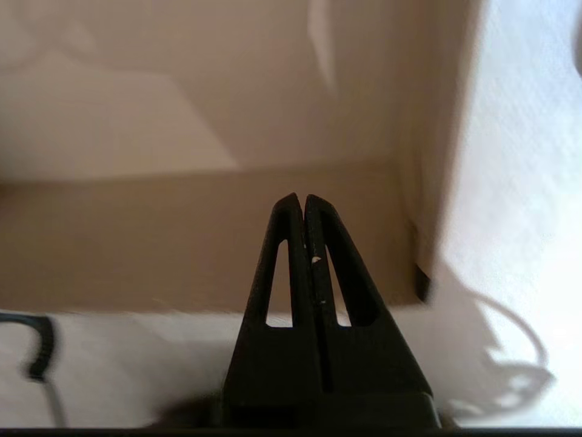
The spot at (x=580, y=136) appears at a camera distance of 10.0 inches.
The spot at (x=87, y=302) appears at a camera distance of 8.0 inches.
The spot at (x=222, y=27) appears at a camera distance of 8.5 inches.
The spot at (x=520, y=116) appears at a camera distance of 9.8 inches.
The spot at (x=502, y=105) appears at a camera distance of 9.6 inches.
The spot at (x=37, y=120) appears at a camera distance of 10.4 inches.
